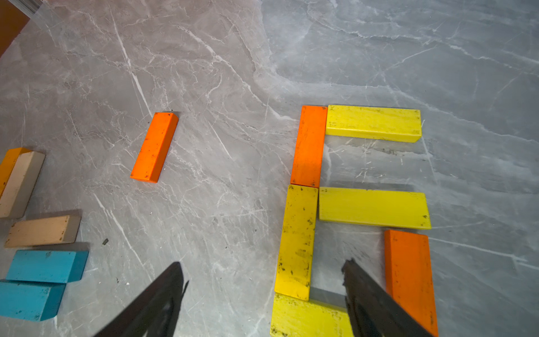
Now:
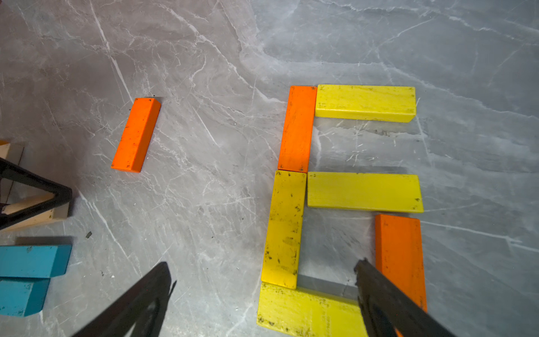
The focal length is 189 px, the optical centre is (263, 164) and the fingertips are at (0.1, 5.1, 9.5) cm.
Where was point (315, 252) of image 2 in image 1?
[326, 265]
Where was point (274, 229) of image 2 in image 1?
[288, 241]
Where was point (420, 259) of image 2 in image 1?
[429, 274]
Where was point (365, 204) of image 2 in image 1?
[374, 219]
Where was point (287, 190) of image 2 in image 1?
[300, 204]
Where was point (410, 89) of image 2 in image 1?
[415, 112]
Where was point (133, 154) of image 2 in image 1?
[152, 165]
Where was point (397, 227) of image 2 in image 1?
[406, 243]
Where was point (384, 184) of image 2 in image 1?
[392, 200]
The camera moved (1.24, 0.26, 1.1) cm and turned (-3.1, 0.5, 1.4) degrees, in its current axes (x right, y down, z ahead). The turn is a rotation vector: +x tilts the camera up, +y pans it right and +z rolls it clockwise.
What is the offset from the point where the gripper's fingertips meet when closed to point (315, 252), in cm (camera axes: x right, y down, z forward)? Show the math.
Same point in image 1: (326, 265)
Lens distortion: small
With the camera's turn undone = (326, 265) rotated by (3.1, -0.5, -1.4) degrees = (325, 250)
Shift in x = 325 - 315 = 10 px
Pixels from centre = 325 - 263 = 62 px
Depth = (focal length * move right - pixels from centre * move ahead) / shift = (189 * 1.24 - 62 * 1.1) / 10 = (234.36 - 68.2) / 10 = 166.16 / 10 = 16.6 cm
Right of the camera ≈ 4.5 cm
Down from the camera ≈ 7.2 cm
From the fingertips = (right, down, depth) - fingertips = (4.5, 7.2, 16.6) - (0.1, 5.1, 9.5) = (4.4, 2.1, 7.1) cm
Between the fingers? no
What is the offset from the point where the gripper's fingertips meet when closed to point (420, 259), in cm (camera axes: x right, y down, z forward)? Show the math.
Same point in image 1: (429, 274)
Lens distortion: small
With the camera's turn undone = (429, 274) rotated by (3.1, -0.5, -1.4) degrees = (424, 256)
Shift in x = 424 - 420 = 4 px, too small to triangulate
Depth ≈ 14.1 cm
Right of the camera ≈ 11.7 cm
Down from the camera ≈ 6.6 cm
From the fingertips = (right, down, depth) - fingertips = (11.7, 6.6, 14.1) - (0.1, 5.1, 9.5) = (11.6, 1.5, 4.6) cm
Between the fingers? no
